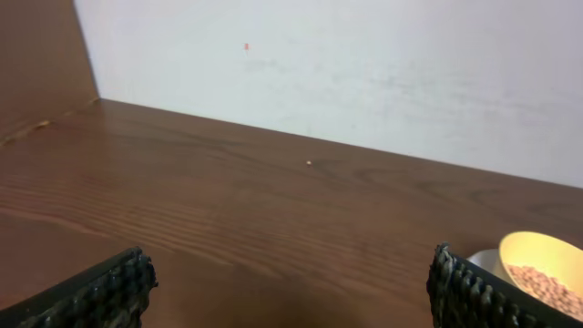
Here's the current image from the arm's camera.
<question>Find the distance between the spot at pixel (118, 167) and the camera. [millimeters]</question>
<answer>The camera is 478 millimeters from the spot at pixel (118, 167).</answer>
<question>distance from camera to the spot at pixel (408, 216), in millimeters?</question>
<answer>Maybe 459 millimeters.</answer>
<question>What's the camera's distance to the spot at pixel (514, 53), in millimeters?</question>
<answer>486 millimeters from the camera.</answer>
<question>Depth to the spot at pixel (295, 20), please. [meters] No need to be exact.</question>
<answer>Somewhere near 0.52 meters.</answer>
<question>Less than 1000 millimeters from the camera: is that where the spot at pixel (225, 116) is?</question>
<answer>yes</answer>
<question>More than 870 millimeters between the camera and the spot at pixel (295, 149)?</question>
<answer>no</answer>
